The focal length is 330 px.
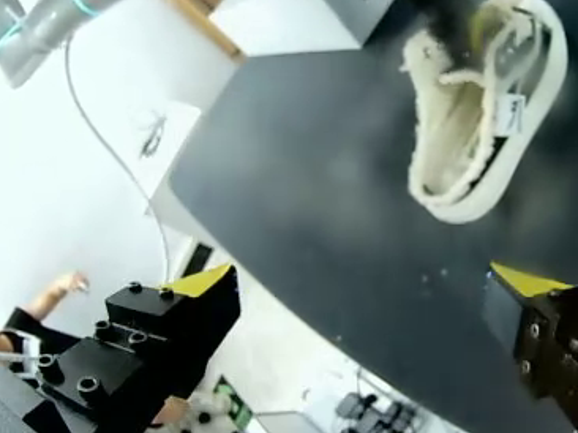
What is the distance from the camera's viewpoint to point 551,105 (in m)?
0.225

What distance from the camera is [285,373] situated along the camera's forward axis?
4.125ft

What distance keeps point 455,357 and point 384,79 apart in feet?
1.106

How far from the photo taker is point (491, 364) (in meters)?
0.202

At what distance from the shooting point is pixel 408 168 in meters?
0.320

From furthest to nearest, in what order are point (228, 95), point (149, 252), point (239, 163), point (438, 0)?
point (149, 252) → point (228, 95) → point (239, 163) → point (438, 0)

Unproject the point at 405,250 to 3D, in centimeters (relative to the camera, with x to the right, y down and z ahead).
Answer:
(10.4, 3.3, 29.1)

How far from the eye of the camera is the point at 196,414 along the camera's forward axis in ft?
4.947

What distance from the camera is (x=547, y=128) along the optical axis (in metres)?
0.224

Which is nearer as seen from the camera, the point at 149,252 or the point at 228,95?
the point at 228,95

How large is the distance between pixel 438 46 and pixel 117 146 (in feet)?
4.955

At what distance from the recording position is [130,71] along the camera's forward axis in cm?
129.7

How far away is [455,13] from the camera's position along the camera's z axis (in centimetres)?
20.6

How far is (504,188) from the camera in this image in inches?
9.33

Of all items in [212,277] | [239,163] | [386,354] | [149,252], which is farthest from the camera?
[149,252]

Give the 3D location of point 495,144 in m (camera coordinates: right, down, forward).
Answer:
(0.161, -0.053, 0.222)

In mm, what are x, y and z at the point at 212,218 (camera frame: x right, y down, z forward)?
(-126, 7, 540)

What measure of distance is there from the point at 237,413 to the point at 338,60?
1.513m

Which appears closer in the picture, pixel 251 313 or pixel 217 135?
pixel 217 135

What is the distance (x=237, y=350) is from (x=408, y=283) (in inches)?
54.84

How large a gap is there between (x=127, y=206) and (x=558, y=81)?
1702mm

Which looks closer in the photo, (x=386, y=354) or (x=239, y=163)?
(x=386, y=354)

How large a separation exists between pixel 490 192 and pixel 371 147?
16.0 centimetres
